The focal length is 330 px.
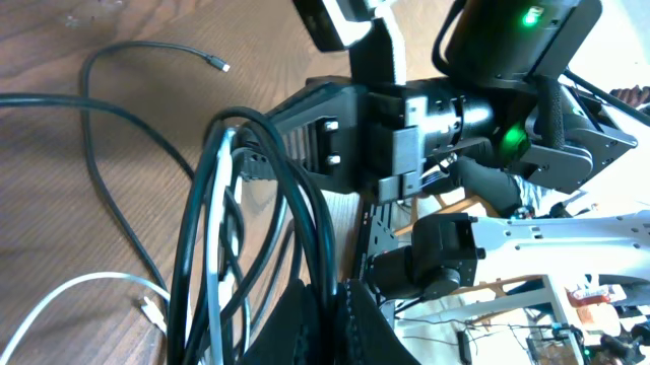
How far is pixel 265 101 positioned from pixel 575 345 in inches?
46.15

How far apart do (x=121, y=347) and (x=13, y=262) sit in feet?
0.30

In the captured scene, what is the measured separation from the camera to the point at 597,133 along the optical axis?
21.6 centimetres

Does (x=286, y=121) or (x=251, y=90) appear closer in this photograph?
(x=286, y=121)

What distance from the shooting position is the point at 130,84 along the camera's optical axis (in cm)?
33.9

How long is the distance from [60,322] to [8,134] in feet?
0.48

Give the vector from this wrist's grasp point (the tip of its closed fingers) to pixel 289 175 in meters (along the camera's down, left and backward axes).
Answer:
(-0.036, 0.011, -0.011)

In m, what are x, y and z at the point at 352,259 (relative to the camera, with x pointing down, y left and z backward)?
(0.112, -0.037, -0.484)

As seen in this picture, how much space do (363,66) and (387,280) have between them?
0.30 m

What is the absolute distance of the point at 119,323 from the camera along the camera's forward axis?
0.24 metres

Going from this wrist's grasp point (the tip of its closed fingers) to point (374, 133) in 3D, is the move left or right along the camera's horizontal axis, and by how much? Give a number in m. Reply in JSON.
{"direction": "right", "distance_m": 0.027}

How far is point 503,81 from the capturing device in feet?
0.66

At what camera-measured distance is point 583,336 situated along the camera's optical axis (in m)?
1.03

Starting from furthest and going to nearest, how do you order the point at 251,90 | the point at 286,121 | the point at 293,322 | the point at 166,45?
the point at 251,90 > the point at 166,45 > the point at 286,121 > the point at 293,322

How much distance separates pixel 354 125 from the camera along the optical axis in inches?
7.32

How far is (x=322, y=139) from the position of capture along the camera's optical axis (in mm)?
186

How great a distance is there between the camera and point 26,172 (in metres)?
0.24

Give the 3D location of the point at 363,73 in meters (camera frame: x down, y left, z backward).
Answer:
(-0.066, -0.021, -0.199)

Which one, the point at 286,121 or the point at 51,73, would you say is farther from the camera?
the point at 51,73

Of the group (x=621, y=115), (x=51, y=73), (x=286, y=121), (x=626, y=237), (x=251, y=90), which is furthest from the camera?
(x=251, y=90)

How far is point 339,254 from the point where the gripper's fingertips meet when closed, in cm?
37.7

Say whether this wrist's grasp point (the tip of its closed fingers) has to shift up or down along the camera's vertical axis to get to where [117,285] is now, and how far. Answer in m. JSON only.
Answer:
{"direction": "down", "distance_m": 0.046}

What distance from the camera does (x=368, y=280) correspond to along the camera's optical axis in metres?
0.44

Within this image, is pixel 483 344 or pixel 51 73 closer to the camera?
pixel 51 73

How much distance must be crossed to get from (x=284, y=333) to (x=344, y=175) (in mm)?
136

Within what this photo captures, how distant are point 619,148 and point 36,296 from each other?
40.5cm

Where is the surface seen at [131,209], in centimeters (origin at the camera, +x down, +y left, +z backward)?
(2.3, 17.2, -28.7)
